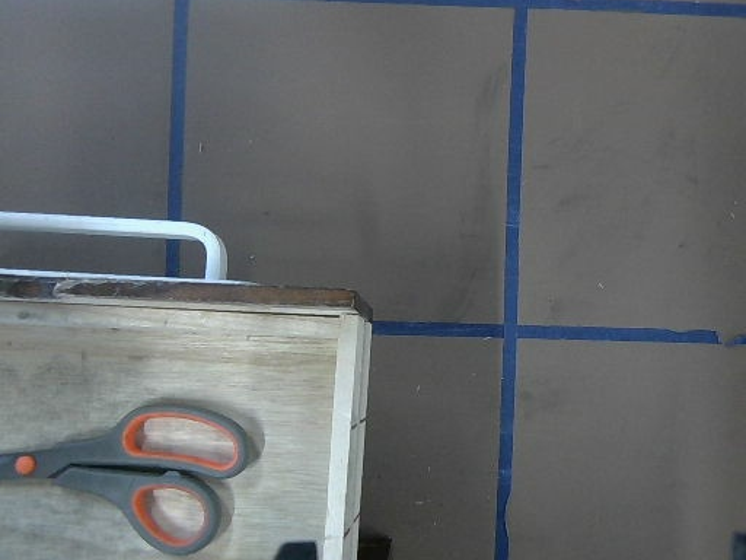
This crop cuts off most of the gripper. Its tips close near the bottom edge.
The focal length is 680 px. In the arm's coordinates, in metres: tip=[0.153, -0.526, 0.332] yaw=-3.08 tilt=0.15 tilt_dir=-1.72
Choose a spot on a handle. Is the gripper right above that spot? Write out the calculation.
Handle: pixel (169, 226)
Where the gripper would land: (473, 399)
Offset right in the picture ≈ -0.163 m
Offset up in the picture ≈ 0.110 m
Picture right, in the arm's axes = (cos(yaw), sin(yaw)) = (cos(-3.08), sin(-3.08)) = (-0.998, -0.062)
Picture up, in the arm's axes = (-sin(yaw), cos(yaw)) = (0.062, -0.998)
Move = offset right * picture right + offset up * picture up = -0.163 * (-0.998, -0.062) + 0.110 * (0.062, -0.998) = (0.169, -0.100) m
Goal = tip + move = (0.153, -0.526) + (0.169, -0.100) = (0.322, -0.626) m
Length of the move = sqrt(0.169^2 + (-0.100)^2) = 0.196 m
Lined up (within 0.02 m)? 0.196 >= 0.02, so no
